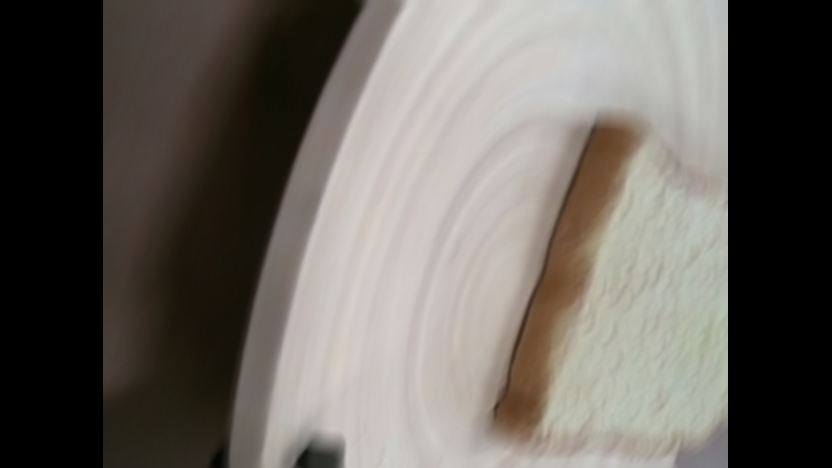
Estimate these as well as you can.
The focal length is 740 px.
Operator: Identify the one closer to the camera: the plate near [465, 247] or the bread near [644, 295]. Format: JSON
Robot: {"estimate": "plate"}
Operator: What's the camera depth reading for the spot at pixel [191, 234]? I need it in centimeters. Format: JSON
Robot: {"estimate_cm": 16}
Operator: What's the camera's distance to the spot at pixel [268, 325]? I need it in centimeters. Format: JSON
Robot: {"estimate_cm": 12}
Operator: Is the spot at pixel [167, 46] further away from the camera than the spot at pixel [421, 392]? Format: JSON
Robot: {"estimate": false}
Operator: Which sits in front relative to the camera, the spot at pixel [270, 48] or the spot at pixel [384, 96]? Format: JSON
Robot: {"estimate": "spot at pixel [384, 96]"}
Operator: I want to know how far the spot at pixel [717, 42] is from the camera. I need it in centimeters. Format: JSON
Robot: {"estimate_cm": 30}
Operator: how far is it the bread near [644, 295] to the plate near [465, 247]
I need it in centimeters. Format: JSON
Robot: {"estimate_cm": 11}
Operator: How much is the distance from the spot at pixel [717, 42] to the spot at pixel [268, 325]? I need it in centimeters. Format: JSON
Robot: {"estimate_cm": 24}
